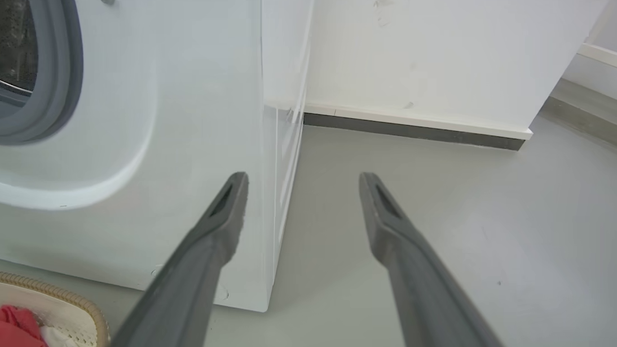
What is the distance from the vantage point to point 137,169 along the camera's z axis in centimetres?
24.9

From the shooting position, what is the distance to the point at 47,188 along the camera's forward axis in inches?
12.40

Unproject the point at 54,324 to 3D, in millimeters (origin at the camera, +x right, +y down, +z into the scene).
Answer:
(-368, 221, 380)

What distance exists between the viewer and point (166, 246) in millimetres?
339

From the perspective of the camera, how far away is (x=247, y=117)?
19.9 centimetres

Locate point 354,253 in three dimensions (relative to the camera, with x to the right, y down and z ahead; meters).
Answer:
(0.094, 0.163, 0.578)

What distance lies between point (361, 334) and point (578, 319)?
405mm

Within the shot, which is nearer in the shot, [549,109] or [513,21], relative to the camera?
[513,21]

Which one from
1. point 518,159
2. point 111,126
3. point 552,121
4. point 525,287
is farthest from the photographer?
point 552,121

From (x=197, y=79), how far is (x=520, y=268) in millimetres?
691

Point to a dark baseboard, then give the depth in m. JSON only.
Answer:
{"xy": [413, 130], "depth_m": 0.879}

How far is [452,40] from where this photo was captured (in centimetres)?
69.4

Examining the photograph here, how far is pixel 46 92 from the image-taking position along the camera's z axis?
221 millimetres

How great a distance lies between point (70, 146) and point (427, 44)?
76.5cm

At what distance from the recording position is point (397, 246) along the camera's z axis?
0.271 feet

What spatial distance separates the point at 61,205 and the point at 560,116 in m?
1.500

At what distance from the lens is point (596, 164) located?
0.862 metres

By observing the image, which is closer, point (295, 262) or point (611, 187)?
point (295, 262)
